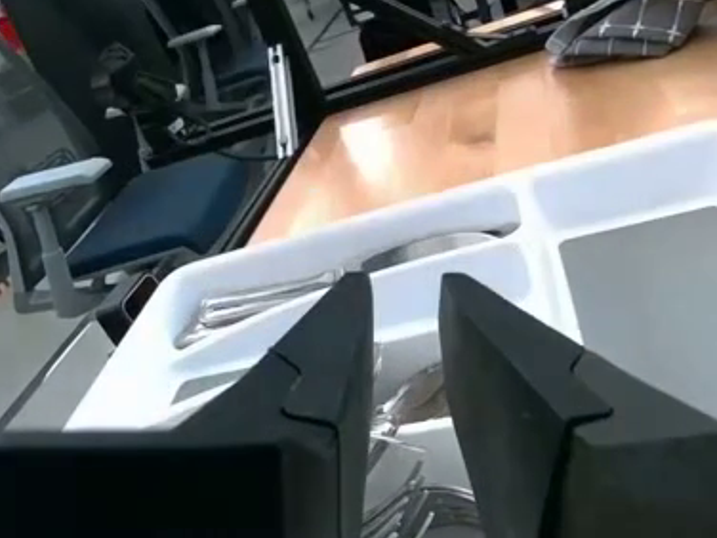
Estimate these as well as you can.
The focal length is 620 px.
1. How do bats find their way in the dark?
Many bats use echolocation, listening for the echoes of their calls.
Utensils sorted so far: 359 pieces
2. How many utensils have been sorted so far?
359 pieces
3. Check whether the tray near [656, 266] lies right of the TCP. Reply YES or NO.
YES
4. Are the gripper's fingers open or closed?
The gripper's fingers are slightly open.
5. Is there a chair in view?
Yes, on the left
6. Approach-axis distance from fingertips to the tray near [656, 266], please.
0.209m in the pointing direction.
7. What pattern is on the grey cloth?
White grid lines
